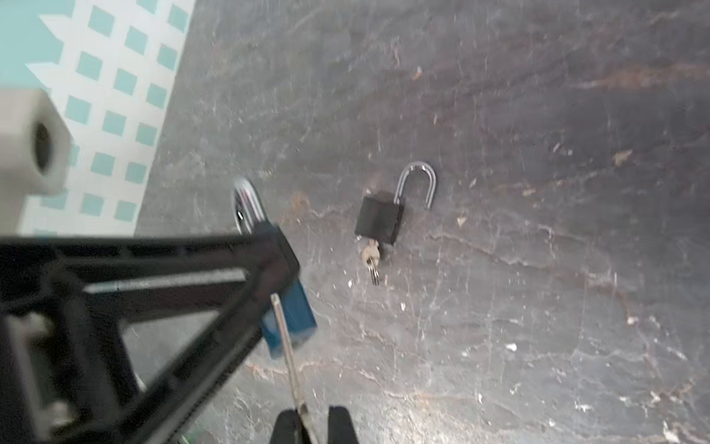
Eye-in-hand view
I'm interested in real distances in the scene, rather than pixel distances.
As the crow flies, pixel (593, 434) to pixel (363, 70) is 275mm.
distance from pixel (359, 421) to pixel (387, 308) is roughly 79mm
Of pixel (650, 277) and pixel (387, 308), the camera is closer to pixel (650, 277).
